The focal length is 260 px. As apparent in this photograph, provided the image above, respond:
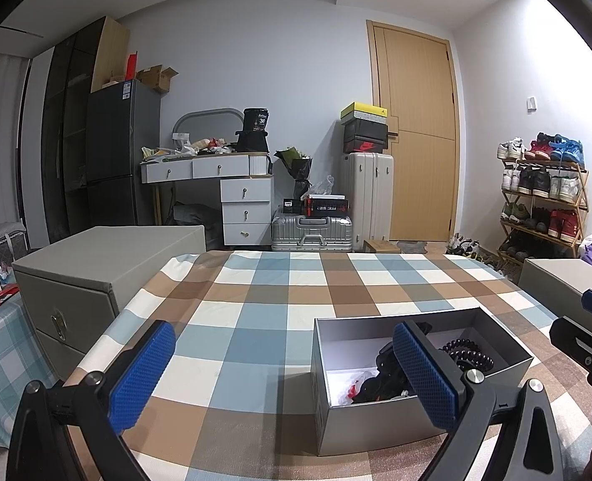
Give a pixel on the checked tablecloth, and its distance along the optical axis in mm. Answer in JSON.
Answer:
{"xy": [267, 299], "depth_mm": 363}

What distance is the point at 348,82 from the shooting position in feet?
6.08

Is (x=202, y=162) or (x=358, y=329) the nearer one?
(x=358, y=329)

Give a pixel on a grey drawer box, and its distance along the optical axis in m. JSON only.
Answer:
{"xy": [87, 287], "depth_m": 0.292}

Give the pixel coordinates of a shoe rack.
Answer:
(542,203)

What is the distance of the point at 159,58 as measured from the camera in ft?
5.59

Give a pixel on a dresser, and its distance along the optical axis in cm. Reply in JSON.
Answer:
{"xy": [238, 191], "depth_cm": 164.3}

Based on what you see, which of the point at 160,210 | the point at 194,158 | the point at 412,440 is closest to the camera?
the point at 412,440

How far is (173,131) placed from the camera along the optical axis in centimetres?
183.7

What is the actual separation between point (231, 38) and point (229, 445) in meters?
2.54

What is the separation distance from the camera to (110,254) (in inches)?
15.54

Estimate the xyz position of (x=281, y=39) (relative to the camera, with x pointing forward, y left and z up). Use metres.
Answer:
(1.724, 0.099, 1.750)

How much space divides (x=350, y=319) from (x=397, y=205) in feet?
7.12

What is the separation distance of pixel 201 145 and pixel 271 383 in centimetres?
178.7

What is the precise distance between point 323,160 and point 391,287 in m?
1.80

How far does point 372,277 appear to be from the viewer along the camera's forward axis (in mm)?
449

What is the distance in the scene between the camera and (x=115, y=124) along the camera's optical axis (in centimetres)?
142.5

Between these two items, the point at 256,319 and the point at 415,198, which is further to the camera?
the point at 415,198

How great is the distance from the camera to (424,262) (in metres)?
0.52

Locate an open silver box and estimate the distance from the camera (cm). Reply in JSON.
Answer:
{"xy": [367, 421], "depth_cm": 12.2}

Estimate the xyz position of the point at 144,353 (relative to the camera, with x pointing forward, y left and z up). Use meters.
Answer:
(0.072, 0.053, -0.039)

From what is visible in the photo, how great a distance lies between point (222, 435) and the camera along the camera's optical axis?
14.7 centimetres
